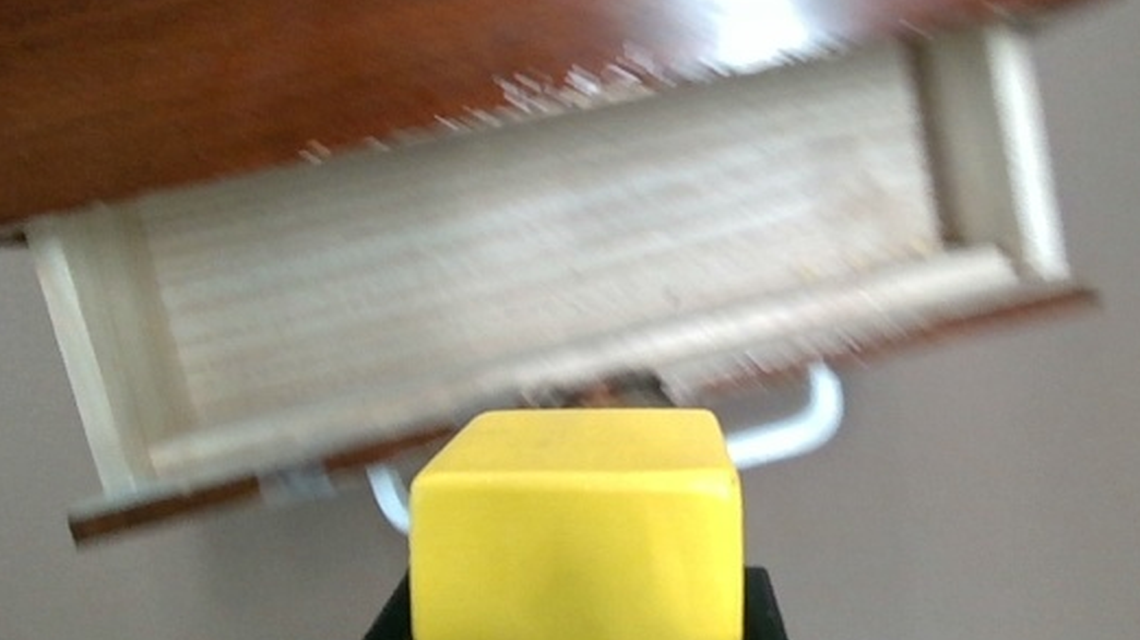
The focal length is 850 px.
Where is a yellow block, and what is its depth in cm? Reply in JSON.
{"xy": [579, 531], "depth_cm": 13.1}
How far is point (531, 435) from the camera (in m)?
0.160
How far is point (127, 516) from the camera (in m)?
0.262
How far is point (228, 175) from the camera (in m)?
0.231
